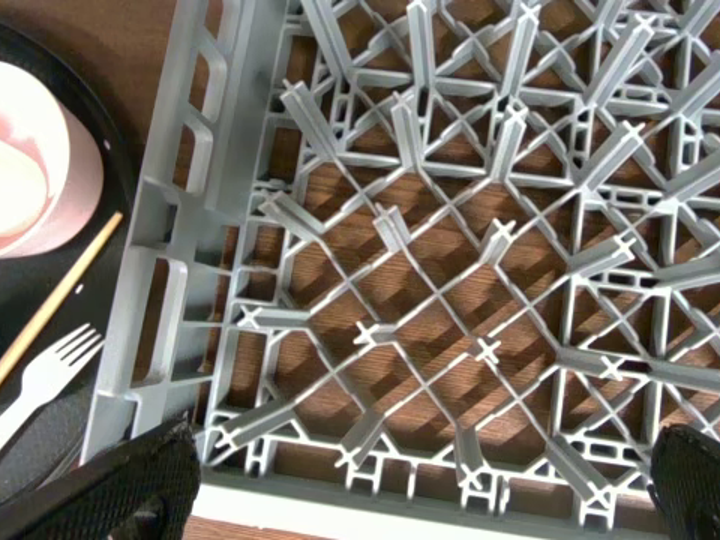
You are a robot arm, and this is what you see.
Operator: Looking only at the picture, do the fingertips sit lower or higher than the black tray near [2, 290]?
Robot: Lower
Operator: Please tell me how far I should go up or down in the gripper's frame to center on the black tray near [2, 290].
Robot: Down by 7.4 centimetres
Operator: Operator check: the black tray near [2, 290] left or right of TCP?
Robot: Left
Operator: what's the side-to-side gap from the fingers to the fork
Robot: Left by 23.5 centimetres
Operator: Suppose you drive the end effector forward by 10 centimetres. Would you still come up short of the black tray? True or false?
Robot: True
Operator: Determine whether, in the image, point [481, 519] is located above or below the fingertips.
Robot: Below
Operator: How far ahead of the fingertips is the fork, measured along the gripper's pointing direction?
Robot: 17.4 centimetres
